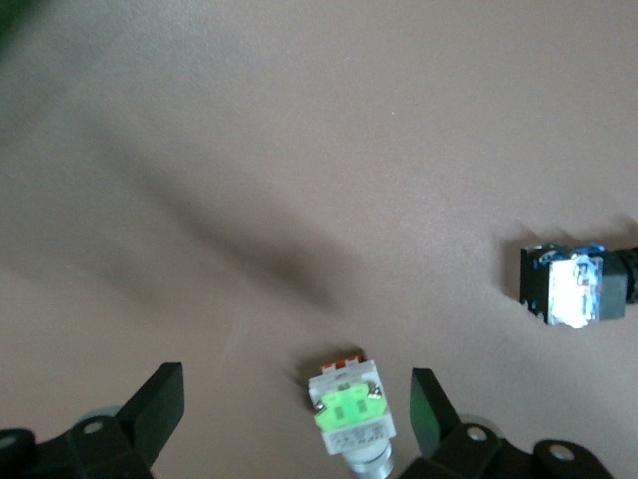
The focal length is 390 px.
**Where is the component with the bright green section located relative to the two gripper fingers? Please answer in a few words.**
Between the two gripper fingers

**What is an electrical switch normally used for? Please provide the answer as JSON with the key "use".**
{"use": "opening or closing an electrical circuit"}

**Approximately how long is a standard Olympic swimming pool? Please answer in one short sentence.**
A standard Olympic swimming pool is 50 metres long.

**Does pixel (269, 240) sit beyond the 500 mm mark from the camera? Yes or no?**
no

**how far away is the black switch at (575, 285) from the camera in this shot
Report lengths in mm.**
about 184 mm

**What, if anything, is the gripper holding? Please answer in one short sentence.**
The gripper is not holding anything.

**So how far away from us is the button at (349, 411) in this picture (mm)?**
about 194 mm

**How far is pixel (47, 225) from where the picture was taken (mm)?**
about 194 mm

